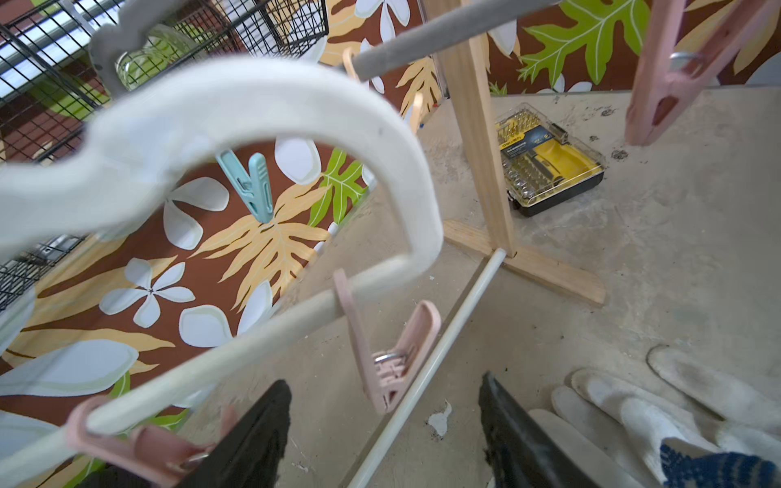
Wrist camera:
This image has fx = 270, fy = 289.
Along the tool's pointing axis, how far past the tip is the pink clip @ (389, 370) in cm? 1.4cm
